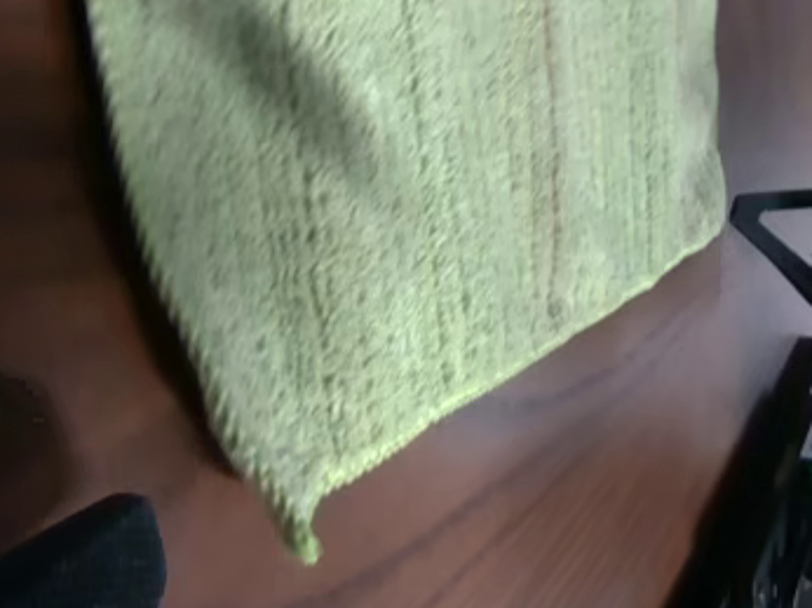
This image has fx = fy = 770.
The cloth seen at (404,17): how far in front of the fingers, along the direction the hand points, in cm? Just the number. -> 9.1
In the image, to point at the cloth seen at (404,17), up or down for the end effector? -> up
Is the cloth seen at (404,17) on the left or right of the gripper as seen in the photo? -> left
